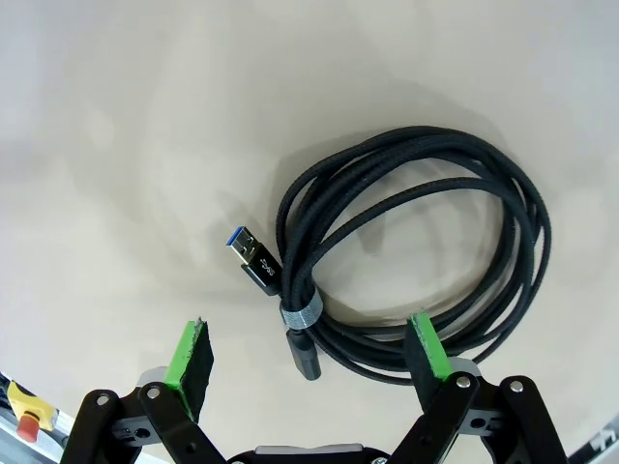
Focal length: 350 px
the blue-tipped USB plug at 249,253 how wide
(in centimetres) It's about 1.3 cm across.
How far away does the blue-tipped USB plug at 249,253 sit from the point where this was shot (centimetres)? Its depth is about 14.6 cm.
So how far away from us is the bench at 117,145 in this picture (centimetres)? 13.7 cm from the camera.
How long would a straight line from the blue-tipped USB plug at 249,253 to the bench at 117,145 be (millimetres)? 77 mm or so.
